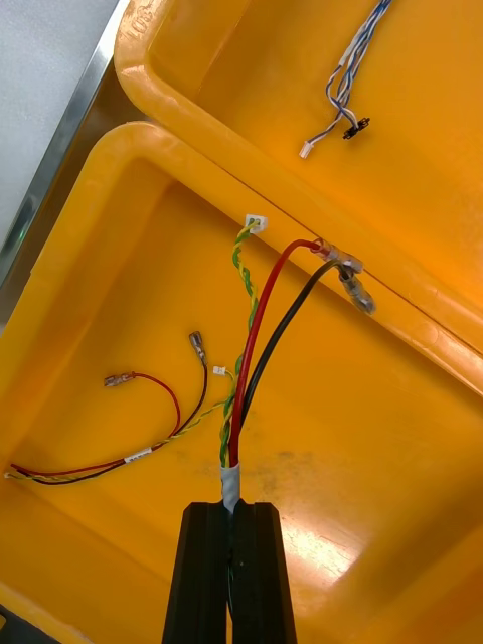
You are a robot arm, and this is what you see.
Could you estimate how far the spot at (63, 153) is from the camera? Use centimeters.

21.8

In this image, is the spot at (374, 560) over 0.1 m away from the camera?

yes

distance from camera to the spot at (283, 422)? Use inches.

10.6

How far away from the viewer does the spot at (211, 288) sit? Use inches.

9.9

